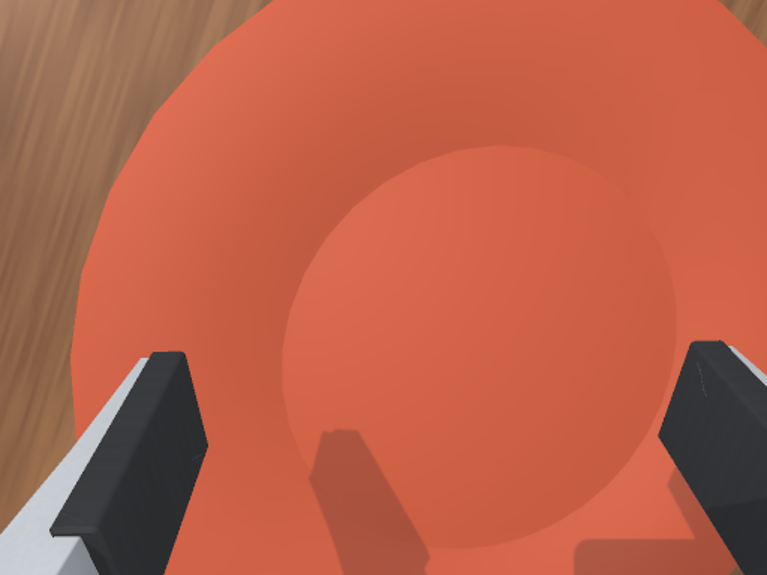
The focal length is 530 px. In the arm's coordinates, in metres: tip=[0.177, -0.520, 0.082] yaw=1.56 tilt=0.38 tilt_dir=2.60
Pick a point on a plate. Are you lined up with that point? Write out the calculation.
Plate: at (441, 280)
Going straight down, the gripper lands at: (380, 324)
Offset right in the image ≈ 0.017 m
Offset up in the image ≈ 0.010 m
Image right, in the arm's axes = (cos(yaw), sin(yaw)) = (cos(1.56), sin(1.56)) = (0.011, 1.000)
Image up, in the arm's axes = (-sin(yaw), cos(yaw)) = (-1.000, 0.011)
Move = offset right * image right + offset up * image up = 0.017 * (0.011, 1.000) + 0.010 * (-1.000, 0.011) = (-0.010, 0.017) m
Target = tip + move = (0.177, -0.520) + (-0.010, 0.017) = (0.167, -0.503) m
Length of the move = sqrt((-0.010)^2 + 0.017^2) = 0.01972 m
Lined up (within 0.02 m)? 0.01972 < 0.02, so yes
